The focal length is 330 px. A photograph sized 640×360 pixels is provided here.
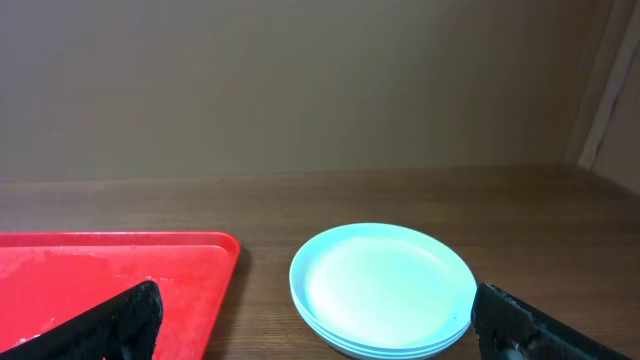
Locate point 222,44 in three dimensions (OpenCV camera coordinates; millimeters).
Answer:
(-156, -221, 532)

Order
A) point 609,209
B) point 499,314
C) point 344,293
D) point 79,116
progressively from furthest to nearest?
point 79,116 → point 609,209 → point 344,293 → point 499,314

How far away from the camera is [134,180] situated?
2.028 feet

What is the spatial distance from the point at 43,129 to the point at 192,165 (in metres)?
0.269

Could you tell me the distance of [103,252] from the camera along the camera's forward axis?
1.356ft

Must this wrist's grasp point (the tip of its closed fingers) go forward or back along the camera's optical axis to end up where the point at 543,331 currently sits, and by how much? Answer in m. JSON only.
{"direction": "back", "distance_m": 0.028}

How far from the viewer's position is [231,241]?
0.412 m

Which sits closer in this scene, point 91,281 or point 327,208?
point 91,281

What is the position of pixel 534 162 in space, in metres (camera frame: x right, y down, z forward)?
(0.434, -0.033, 0.642)

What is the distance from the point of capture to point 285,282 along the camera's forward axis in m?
0.363

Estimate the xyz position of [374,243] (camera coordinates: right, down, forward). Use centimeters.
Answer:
(7.1, 8.0, 40.3)

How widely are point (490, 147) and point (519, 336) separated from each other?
24.85 inches

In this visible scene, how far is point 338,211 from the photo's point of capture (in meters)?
0.498

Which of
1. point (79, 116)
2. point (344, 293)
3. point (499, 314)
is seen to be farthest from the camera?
point (79, 116)

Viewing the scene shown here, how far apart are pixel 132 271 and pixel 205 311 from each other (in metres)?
0.121

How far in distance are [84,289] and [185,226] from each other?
0.143 m

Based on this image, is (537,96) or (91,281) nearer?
(91,281)

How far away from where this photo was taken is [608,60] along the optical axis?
563 millimetres

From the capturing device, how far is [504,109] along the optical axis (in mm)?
595

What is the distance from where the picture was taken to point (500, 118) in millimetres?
602

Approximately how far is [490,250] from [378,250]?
0.471 feet

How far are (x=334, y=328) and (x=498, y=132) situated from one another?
0.510m

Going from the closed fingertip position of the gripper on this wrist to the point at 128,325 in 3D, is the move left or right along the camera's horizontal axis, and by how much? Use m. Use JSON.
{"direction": "left", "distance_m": 0.046}

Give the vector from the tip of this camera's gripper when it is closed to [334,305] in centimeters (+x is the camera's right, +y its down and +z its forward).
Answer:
(1.8, 9.1, 22.6)

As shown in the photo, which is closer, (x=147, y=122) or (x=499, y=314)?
(x=499, y=314)

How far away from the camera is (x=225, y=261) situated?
0.394 m

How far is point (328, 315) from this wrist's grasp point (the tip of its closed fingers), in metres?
0.235
